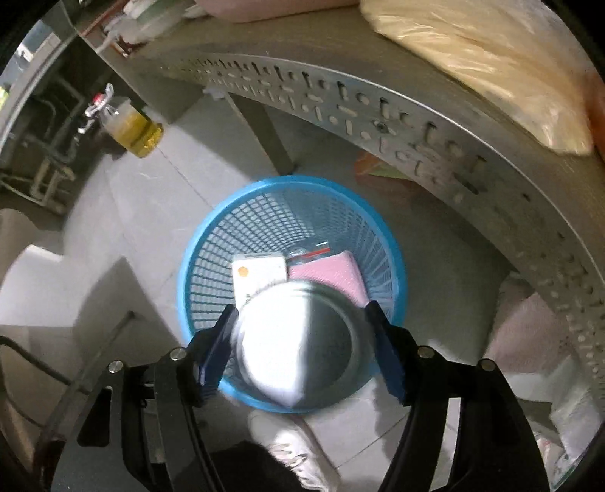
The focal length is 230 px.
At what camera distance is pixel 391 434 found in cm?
29.5

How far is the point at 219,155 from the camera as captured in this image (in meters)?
0.575

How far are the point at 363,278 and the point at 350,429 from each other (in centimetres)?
28.4

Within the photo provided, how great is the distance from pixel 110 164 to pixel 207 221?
113.9 centimetres

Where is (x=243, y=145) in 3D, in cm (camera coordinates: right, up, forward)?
(-15.1, 27.8, 56.1)

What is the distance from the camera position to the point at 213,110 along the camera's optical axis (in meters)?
0.662

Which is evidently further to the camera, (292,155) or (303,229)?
(292,155)

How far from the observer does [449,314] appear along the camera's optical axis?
1.086ft

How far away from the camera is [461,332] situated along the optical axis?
31.5 centimetres

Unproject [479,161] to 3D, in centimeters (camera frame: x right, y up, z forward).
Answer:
(8.1, 4.0, 7.6)

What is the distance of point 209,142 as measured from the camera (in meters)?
0.610

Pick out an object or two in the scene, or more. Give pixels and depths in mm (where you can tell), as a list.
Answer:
- round shiny metal can [298, 340]
- wastebasket [211, 234]: 259 mm

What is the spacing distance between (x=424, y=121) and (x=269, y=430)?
18.08 inches

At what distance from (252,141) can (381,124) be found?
1.717ft

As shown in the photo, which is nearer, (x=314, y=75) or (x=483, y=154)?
(x=483, y=154)

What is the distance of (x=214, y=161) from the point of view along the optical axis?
1.887 feet

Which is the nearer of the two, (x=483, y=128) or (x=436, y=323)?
(x=483, y=128)

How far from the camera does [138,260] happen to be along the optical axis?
56.3 centimetres
